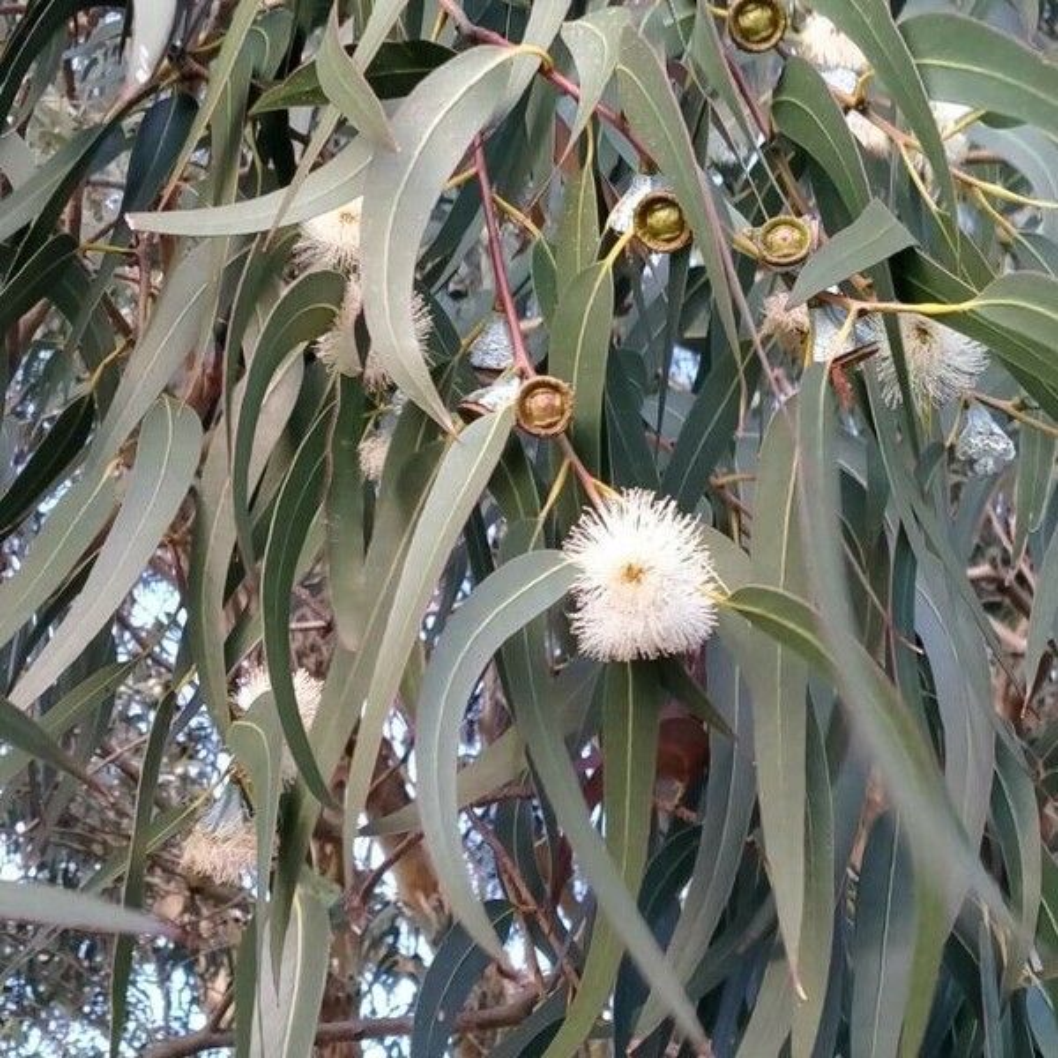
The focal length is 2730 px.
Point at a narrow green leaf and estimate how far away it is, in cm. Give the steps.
Position in the image: (780, 683)
Edges: (780, 413), (796, 974)
Size in pixels = √((796 - 780)² + (974 - 413)²) = 561 px
Physical size ≈ 18.5 cm
Depth = focal length × physical size / size in pixels = 2730 × 18.5 / 561 = 90.0 cm
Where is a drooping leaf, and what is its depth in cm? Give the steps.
Position in the image: (452, 699)
Edges: (452, 910), (515, 558)
Size in pixels = √((515 - 452)² + (910 - 558)²) = 358 px
Physical size ≈ 11.5 cm
Depth = focal length × physical size / size in pixels = 2730 × 11.5 / 358 = 87.7 cm
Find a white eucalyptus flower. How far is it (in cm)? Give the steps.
Position in the image: (640, 579)
Edges: (630, 489), (649, 656)
Size in pixels = √((649 - 630)² + (656 - 489)²) = 168 px
Physical size ≈ 5.5 cm
Depth = focal length × physical size / size in pixels = 2730 × 5.5 / 168 = 89.4 cm
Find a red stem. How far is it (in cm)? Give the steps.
Position in the image: (499, 267)
Edges: (475, 140), (524, 376)
Size in pixels = √((524 - 475)² + (376 - 140)²) = 241 px
Physical size ≈ 8.2 cm
Depth = focal length × physical size / size in pixels = 2730 × 8.2 / 241 = 92.9 cm
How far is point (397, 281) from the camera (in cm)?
89.4
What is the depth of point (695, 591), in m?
0.90
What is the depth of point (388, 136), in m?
0.90
